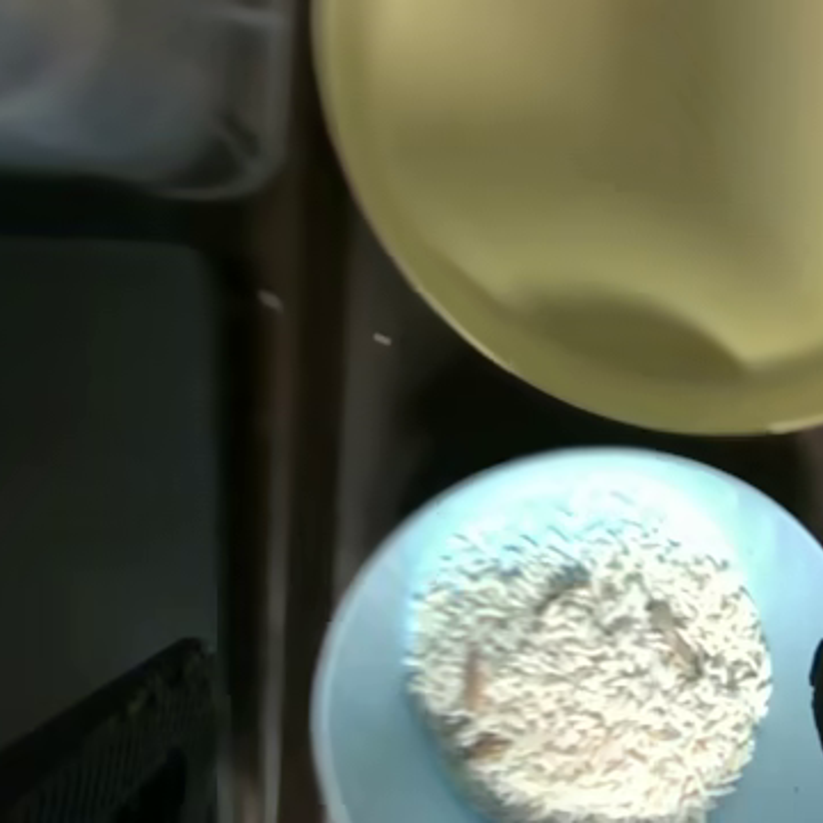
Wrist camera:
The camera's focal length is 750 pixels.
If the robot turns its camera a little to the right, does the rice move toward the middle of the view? Yes
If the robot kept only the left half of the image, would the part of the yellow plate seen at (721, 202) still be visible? No
